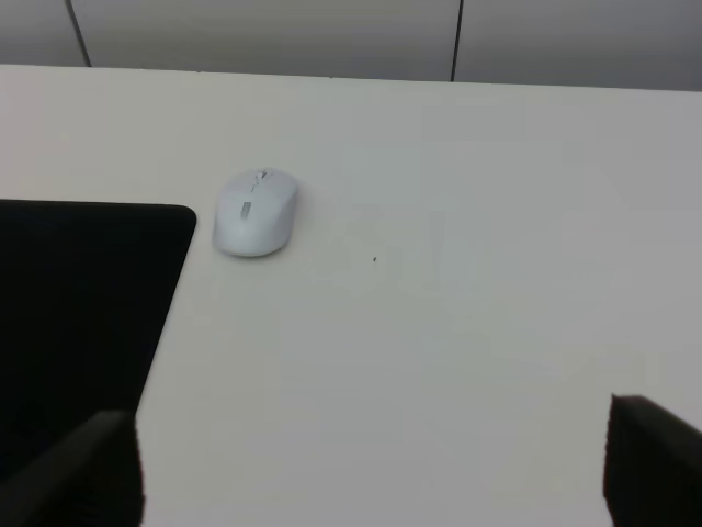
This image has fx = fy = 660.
In the gripper's forward direction, the gap from the tips to the mouse measures 35.8 centimetres.
To grasp the mouse, the jaws have to slide left.
